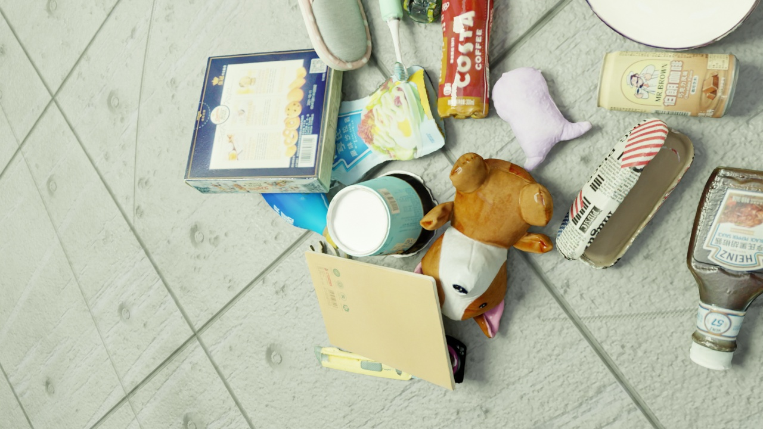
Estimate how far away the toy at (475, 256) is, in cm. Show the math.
Endpoints: (525, 170), (442, 314)
Real size ≈ 18.3 cm
Apparent size = √((525 − 442)² + (314 − 170)²) = 166 px
Focal length ≈ 550 px
Depth = focal length × real size / apparent size = 550 × 18.3 / 166 = 60.6 cm
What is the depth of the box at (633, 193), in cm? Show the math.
Endpoints: (673, 129), (573, 259)
Real size ≈ 16.5 cm
Apparent size = √((673 − 573)² + (259 − 129)²) = 164 px
Depth = focal length × real size / apparent size = 550 × 16.5 / 164 = 55.3 cm
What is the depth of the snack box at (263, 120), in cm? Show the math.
Endpoints: (194, 122), (337, 122)
Real size ≈ 18.1 cm
Apparent size = 337 − 194 = 143 px
Depth = focal length × real size / apparent size = 550 × 18.1 / 143 = 69.6 cm
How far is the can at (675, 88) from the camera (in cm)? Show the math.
Endpoints: (599, 81), (735, 86)
Real size ≈ 13.3 cm
Apparent size = √((735 − 599)² + (86 − 81)²) = 136 px
Depth = focal length × real size / apparent size = 550 × 13.3 / 136 = 53.8 cm
